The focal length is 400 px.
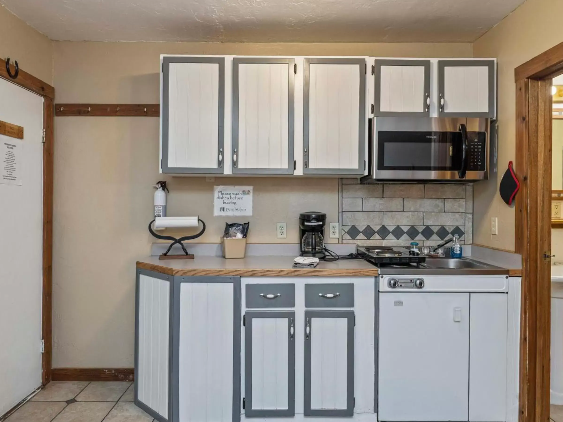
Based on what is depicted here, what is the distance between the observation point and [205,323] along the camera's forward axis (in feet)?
7.39

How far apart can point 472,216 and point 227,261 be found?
5.84 feet

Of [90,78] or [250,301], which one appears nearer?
[250,301]

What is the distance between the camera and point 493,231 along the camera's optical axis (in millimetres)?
2536

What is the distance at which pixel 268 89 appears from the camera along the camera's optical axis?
2.50 metres

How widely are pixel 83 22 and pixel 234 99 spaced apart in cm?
111

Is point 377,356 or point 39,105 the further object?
point 39,105

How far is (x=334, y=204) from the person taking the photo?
2872 millimetres

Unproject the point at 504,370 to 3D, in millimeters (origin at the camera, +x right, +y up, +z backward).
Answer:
(1273, -911, -2231)

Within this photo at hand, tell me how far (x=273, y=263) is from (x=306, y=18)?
1548mm

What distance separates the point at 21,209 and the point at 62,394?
1256 millimetres

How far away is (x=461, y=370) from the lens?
7.34ft

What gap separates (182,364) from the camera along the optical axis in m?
2.26

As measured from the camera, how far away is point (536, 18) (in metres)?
2.13

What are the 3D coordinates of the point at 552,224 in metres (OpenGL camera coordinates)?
(1.98, -0.10, -2.83)

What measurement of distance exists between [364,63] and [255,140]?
843 mm

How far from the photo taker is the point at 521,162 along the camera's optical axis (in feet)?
7.29

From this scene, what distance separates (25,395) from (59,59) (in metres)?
2.29

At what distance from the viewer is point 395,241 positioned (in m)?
2.86

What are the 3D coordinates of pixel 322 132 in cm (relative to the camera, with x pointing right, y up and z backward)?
(26, 50, -250)
